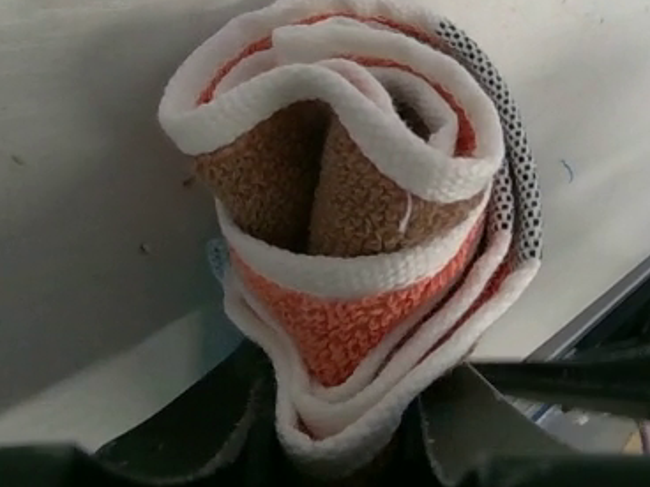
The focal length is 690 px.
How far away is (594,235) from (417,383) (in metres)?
0.275

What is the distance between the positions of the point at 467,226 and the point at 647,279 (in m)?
0.425

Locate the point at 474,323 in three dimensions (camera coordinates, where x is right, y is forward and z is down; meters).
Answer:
(0.021, 0.095, 0.011)

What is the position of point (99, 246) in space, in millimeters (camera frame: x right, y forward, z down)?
(-39, 125, 0)

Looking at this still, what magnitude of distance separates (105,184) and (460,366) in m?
0.065

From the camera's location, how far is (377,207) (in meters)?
0.087

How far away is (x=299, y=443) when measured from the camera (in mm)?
89

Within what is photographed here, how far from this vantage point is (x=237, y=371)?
10.2 centimetres

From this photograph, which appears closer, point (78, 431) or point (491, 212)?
point (491, 212)

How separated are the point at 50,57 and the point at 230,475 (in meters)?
0.067

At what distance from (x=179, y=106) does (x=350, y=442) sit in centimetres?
4.9

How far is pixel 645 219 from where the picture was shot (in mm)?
396

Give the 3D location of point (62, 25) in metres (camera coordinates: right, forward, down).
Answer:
(-0.037, 0.098, -0.031)

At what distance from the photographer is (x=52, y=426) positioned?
0.142 meters

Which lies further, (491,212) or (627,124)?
(627,124)

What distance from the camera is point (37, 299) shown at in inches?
4.84

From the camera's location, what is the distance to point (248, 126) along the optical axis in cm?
8.9

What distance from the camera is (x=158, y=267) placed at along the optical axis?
5.44 inches

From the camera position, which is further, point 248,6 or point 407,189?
point 248,6

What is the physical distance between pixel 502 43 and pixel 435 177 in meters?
0.111

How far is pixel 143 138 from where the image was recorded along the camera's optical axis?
11.8 cm

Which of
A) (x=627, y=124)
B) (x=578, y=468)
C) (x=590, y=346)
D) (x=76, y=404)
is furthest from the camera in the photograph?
(x=590, y=346)

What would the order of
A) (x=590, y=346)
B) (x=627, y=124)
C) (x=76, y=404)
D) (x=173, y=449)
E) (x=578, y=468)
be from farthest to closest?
1. (x=590, y=346)
2. (x=627, y=124)
3. (x=76, y=404)
4. (x=173, y=449)
5. (x=578, y=468)
